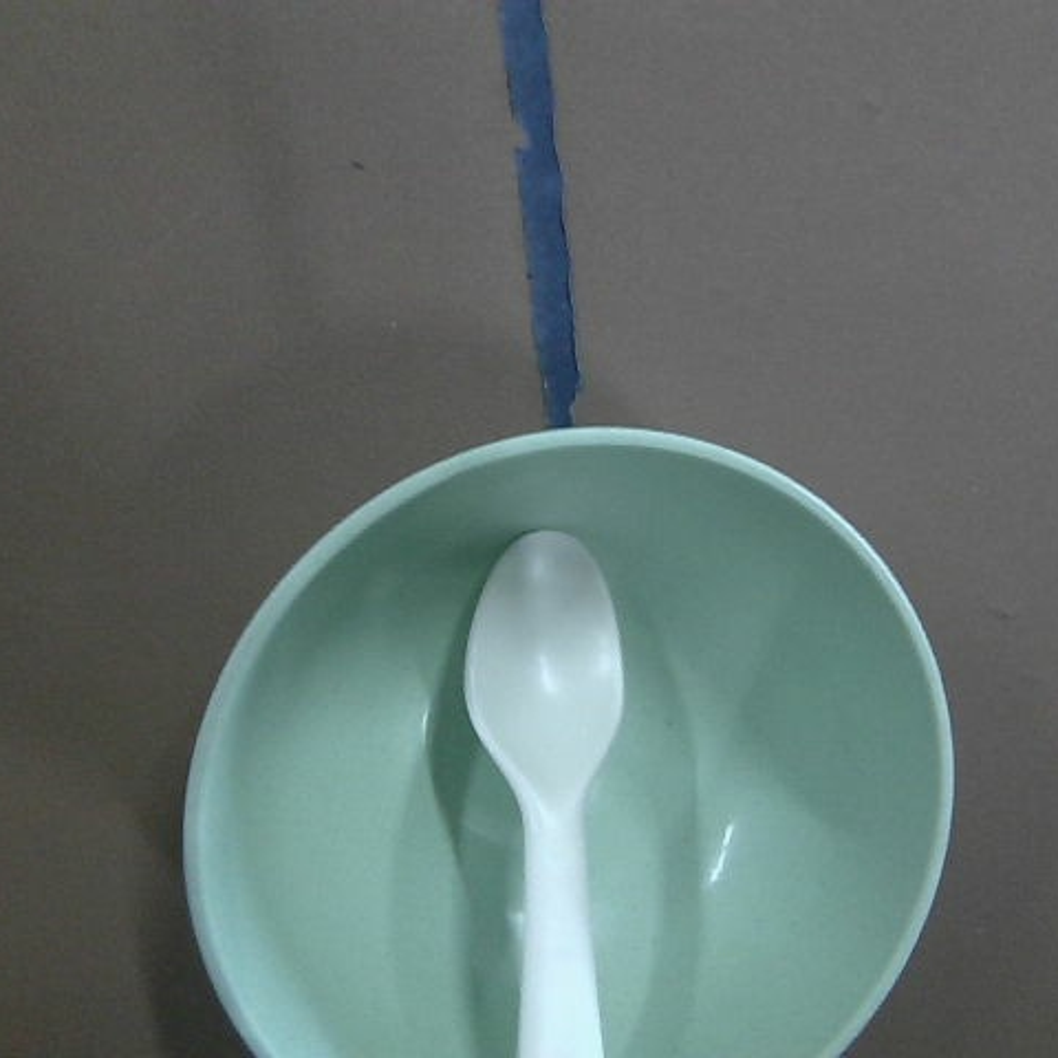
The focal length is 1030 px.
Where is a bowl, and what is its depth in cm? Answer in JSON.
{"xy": [327, 862], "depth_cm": 19.4}
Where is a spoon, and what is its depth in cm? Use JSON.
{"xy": [545, 686], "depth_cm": 20.3}
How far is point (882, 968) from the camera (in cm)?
18.5
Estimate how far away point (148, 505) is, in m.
0.205
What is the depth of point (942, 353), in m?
0.243
